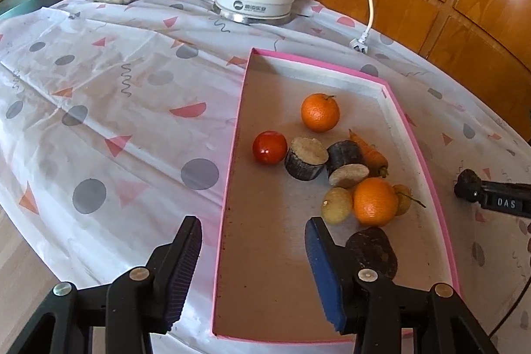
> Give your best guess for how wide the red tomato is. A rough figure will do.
0.03 m
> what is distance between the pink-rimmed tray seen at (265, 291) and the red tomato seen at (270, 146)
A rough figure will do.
0.11 m
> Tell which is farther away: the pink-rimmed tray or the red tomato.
the red tomato
